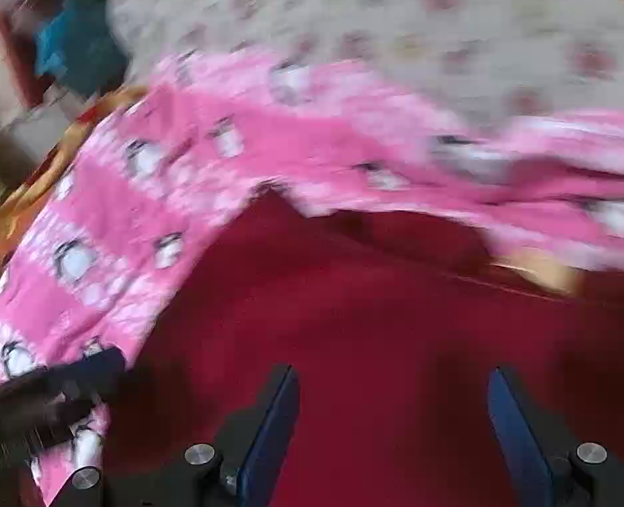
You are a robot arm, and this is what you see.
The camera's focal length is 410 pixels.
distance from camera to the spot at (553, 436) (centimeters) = 7.1
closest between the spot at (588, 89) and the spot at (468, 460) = spot at (468, 460)
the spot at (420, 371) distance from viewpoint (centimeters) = 19.5
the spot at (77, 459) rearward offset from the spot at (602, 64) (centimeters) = 8.1
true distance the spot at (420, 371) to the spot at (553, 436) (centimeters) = 12.6
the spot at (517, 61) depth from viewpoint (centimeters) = 22.9
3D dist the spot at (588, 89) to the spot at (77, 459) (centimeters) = 46.9
